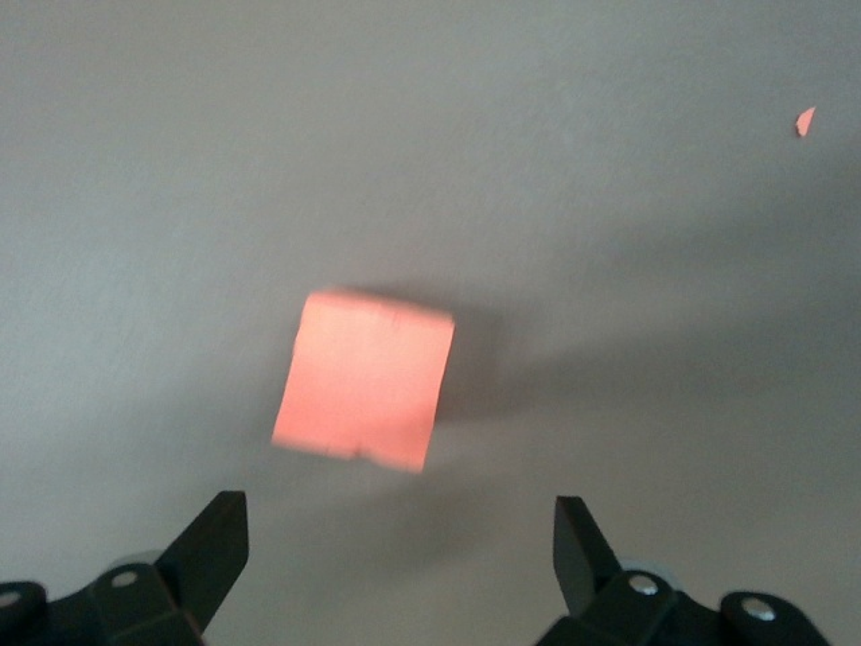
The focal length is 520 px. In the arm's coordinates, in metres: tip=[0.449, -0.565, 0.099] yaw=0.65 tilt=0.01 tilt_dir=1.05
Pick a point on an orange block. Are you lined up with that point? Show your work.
Orange block: at (362, 380)
Spot straight below the gripper: (412, 434)
Error right in the picture ~ -0.016 m
Error up in the picture ~ 0.039 m
Picture right, in the arm's axes = (cos(yaw), sin(yaw)) = (cos(0.65), sin(0.65)) = (0.796, 0.605)
Picture up, in the arm's axes = (-sin(yaw), cos(yaw)) = (-0.605, 0.796)
Move = error right * picture right + error up * picture up = -0.016 * (0.796, 0.605) + 0.039 * (-0.605, 0.796) = (-0.036, 0.021) m
Target = tip + move = (0.449, -0.565) + (-0.036, 0.021) = (0.413, -0.544) m
Length of the move = sqrt((-0.036)**2 + 0.021**2) = 0.042 m
Lined up (within 0.02 m)? 0.042 >= 0.02, so no
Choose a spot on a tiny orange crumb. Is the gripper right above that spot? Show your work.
Tiny orange crumb: at (805, 121)
Spot straight below the gripper: (412, 434)
Error right in the picture ~ 0.194 m
Error up in the picture ~ 0.151 m
Picture right, in the arm's axes = (cos(yaw), sin(yaw)) = (cos(0.65), sin(0.65)) = (0.796, 0.605)
Picture up, in the arm's axes = (-sin(yaw), cos(yaw)) = (-0.605, 0.796)
Move = error right * picture right + error up * picture up = 0.194 * (0.796, 0.605) + 0.151 * (-0.605, 0.796) = (0.063, 0.238) m
Target = tip + move = (0.449, -0.565) + (0.063, 0.238) = (0.512, -0.327) m
Length of the move = sqrt(0.063**2 + 0.238**2) = 0.246 m
Lined up (within 0.02 m)? 0.246 >= 0.02, so no
